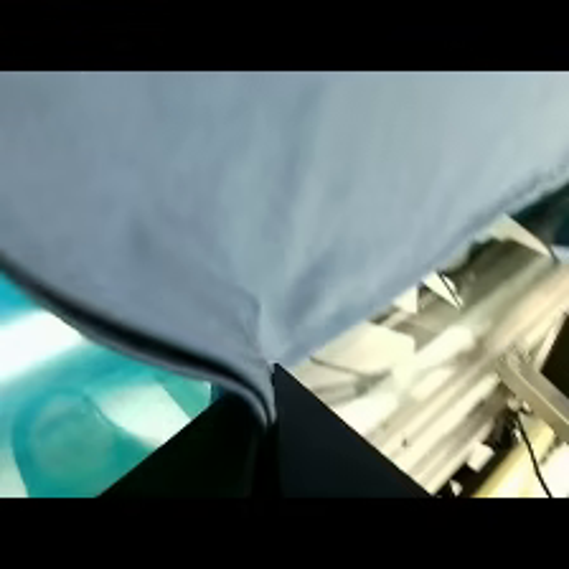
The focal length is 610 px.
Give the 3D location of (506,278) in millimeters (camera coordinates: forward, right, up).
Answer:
(448, 177, 12)

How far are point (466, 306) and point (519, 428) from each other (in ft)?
0.938

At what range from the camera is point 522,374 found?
51.2 centimetres

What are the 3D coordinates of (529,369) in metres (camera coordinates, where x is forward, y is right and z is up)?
(0.525, 0.227, -0.065)

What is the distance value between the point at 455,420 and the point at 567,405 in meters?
0.091

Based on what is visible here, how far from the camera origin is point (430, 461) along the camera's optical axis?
0.547 m

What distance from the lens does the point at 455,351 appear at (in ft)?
1.467

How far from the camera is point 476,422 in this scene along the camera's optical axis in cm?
59.3

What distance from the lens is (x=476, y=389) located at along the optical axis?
52.8 cm

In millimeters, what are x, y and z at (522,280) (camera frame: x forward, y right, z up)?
(471, 198, 11)

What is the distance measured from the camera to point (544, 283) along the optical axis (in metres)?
0.511

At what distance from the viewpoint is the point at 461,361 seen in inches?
18.34

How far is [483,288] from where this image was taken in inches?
16.77

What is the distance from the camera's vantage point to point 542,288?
0.515 meters
